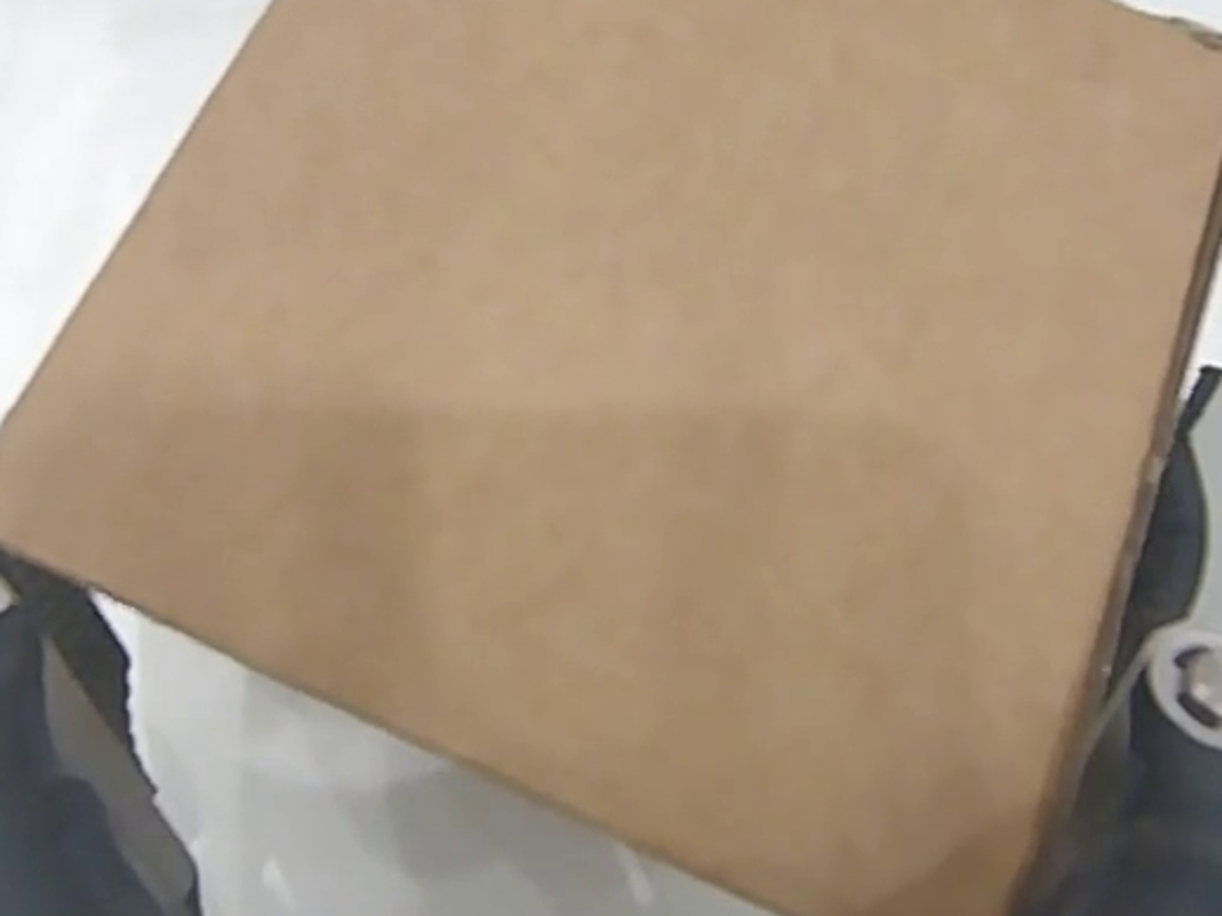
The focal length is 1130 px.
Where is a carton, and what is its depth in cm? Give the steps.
Pixel: (629, 377)
Opposite edges: (181, 144), (1137, 531)
Apparent span = sqrt((1137 - 181)**2 + (531 - 144)**2) = 1031 px
True span ~ 8.2 cm
Depth = focal length * true span / apparent span = 1130 * 8.2 / 1031 = 9.0 cm
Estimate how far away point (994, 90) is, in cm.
9.5
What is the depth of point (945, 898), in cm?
7.7
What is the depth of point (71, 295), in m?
0.174
